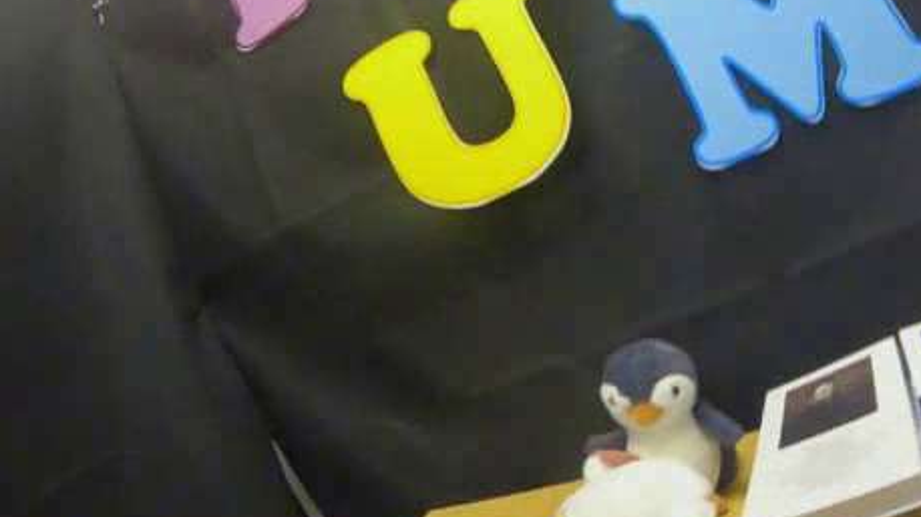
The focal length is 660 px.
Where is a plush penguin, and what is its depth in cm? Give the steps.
Pixel: (676, 427)
Endpoints: (603, 404), (733, 421)
Apparent span = sqrt((733 - 603)^2 + (421 - 404)^2) = 131 px
Actual span ≈ 13.9 cm
Depth = focal length * actual span / apparent span = 660 * 13.9 / 131 = 70.0 cm
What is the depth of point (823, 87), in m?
0.711
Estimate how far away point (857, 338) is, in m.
0.792
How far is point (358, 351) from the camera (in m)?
1.081
